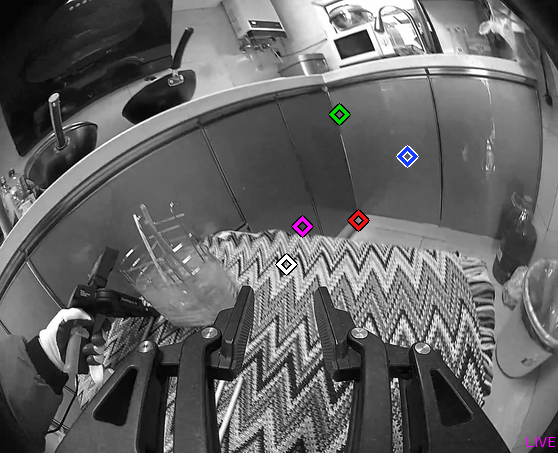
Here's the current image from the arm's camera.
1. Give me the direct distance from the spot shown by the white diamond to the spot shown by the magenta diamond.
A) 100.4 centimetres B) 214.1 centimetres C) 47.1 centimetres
C
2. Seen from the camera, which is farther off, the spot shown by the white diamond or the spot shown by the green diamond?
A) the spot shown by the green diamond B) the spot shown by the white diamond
A
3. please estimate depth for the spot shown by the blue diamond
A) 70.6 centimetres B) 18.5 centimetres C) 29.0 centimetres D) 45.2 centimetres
A
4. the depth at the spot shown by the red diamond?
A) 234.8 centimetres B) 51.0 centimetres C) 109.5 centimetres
C
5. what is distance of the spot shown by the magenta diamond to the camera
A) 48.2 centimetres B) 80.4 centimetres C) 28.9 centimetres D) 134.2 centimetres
B
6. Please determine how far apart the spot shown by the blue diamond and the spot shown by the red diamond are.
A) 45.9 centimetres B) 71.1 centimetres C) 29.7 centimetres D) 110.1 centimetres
A
